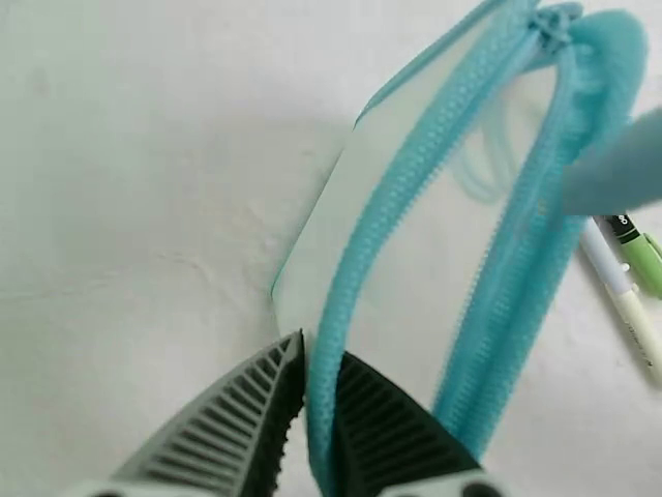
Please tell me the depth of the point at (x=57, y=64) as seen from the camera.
33.3 cm
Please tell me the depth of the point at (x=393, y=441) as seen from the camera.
9.2 cm
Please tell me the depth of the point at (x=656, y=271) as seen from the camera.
27.7 cm
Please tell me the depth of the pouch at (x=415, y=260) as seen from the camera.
29.8 cm
